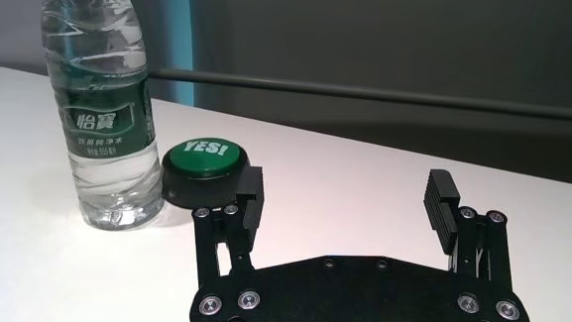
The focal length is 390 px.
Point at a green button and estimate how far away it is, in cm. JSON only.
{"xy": [201, 157], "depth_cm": 33.9}
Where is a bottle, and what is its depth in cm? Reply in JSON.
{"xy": [91, 30], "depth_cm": 22.6}
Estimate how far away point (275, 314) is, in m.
0.098
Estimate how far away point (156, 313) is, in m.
0.238
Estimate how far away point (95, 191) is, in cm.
26.7
